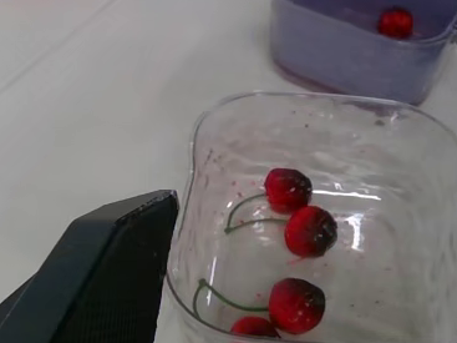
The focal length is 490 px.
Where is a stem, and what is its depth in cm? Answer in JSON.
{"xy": [203, 282], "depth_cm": 27.8}
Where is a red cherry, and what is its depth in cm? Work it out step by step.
Location: (298, 303)
Endpoints: (269, 306), (324, 306)
Size in the image = 324 - 269 = 55 px
True size ≈ 2.9 cm
Depth = focal length × true size / size in the image = 490 × 2.9 / 55 = 25.8 cm
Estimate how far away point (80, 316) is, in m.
0.061
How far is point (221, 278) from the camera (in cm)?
28.3
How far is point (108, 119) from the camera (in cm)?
36.5
